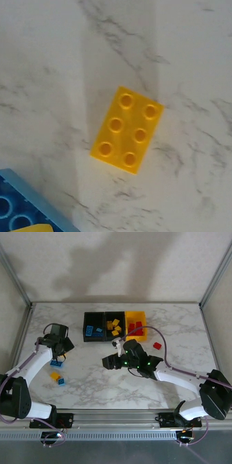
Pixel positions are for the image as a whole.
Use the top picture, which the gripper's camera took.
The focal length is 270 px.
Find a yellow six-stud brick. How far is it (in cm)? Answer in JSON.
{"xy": [127, 130], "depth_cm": 16.6}
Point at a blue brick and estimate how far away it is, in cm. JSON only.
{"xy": [17, 214], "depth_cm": 15.5}
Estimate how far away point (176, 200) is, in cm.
19.4
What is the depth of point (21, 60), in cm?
17.6
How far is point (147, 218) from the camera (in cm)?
19.1
